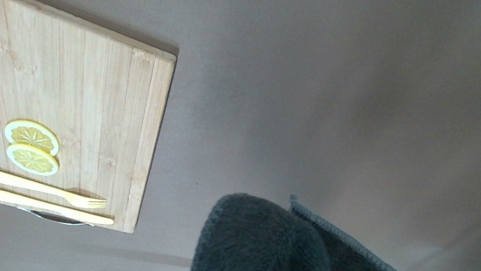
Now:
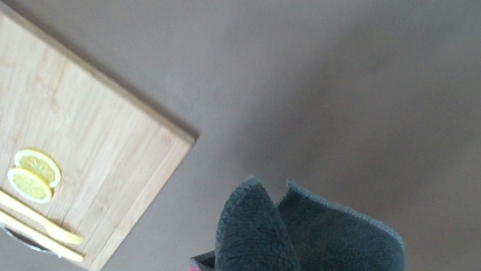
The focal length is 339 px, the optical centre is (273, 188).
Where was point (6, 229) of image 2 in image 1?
[33, 212]
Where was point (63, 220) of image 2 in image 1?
[79, 187]
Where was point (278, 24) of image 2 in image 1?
out of view
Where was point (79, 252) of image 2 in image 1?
[108, 215]
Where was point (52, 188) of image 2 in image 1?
[55, 156]
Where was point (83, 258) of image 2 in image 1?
[113, 220]
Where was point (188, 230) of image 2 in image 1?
[203, 162]
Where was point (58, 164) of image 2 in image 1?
[49, 128]
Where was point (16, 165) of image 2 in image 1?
[11, 142]
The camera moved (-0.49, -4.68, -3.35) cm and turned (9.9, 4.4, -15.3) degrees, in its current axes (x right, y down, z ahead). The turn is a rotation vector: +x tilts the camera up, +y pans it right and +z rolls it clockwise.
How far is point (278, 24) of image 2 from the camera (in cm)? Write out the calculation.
Same point in image 1: out of view, so can't triangulate
Depth ~ 31.9 cm
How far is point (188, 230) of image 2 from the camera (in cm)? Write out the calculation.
Same point in image 1: (203, 162)
Lens distortion: small
Corrected for the turn = (203, 162) rotated by (-9.9, -4.4, 15.3) degrees = (178, 199)
Parallax in y = 199 - 230 = -31 px
Pixels from centre = 199 - 188 = 11 px
Depth = (focal length * move down - pixels from centre * move ahead) / parallax = (339 * (-4.68) - 11 * (-3.35)) / (-31) = (-1586.52 - (-36.85)) / (-31) = -1549.67 / (-31) = 50.0 cm
